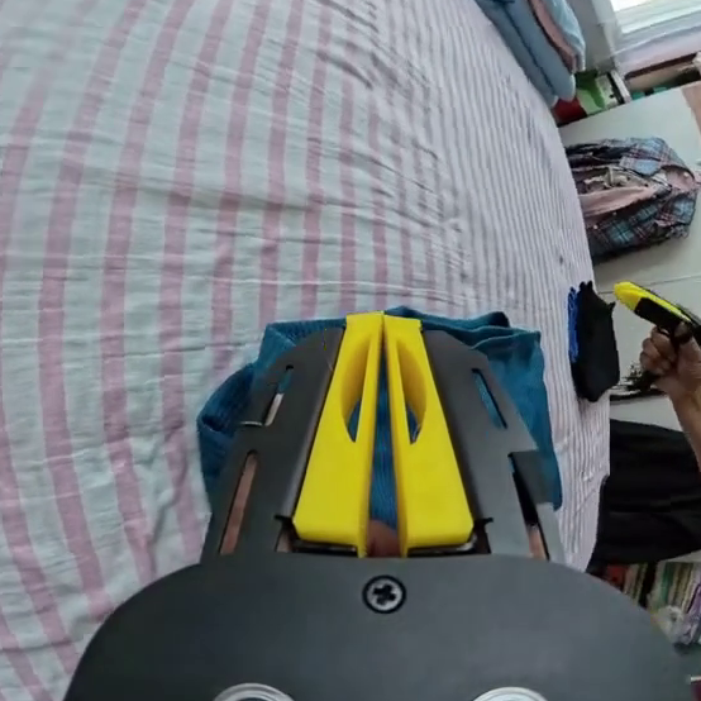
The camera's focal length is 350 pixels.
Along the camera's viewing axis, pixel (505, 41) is 30.4 in out.
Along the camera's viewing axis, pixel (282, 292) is 10.8 in out.
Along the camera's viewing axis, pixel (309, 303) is 11.4 in out.
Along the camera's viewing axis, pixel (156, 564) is 7.6 in out.
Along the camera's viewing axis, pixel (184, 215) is 8.7 in out.
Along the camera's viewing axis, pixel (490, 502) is 2.6 in out.
